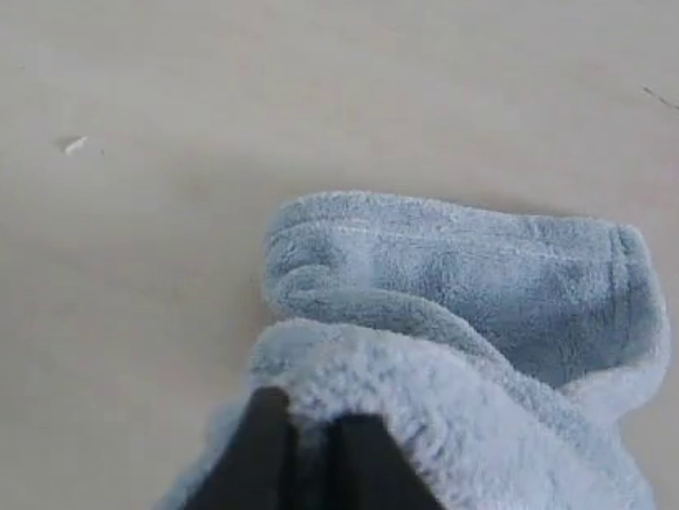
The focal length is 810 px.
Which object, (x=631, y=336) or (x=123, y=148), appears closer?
(x=631, y=336)

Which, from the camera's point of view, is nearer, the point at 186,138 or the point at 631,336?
the point at 631,336

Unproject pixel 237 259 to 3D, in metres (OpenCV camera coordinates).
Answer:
(-0.052, 0.002, 0.416)

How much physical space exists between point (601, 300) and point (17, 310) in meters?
0.286

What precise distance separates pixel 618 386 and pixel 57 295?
10.69 inches

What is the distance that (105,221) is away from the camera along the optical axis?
1.426 ft

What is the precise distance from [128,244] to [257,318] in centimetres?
8.5

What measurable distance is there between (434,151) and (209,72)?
0.472ft

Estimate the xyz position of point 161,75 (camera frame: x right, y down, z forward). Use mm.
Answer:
(-106, -107, 479)

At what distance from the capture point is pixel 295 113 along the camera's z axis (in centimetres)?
45.7

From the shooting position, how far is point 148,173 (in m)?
0.446

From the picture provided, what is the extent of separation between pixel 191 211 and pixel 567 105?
0.210 metres

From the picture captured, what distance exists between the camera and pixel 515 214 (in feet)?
1.330

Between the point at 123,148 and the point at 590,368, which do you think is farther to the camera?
the point at 123,148

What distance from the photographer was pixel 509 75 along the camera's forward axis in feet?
1.501

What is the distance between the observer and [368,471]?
9.1cm

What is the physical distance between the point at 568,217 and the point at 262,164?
6.33 inches

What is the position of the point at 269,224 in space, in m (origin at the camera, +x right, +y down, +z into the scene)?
(-0.036, -0.016, 0.410)

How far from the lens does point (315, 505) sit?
0.356 ft

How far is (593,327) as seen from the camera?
374mm

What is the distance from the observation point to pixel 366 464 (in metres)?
0.093
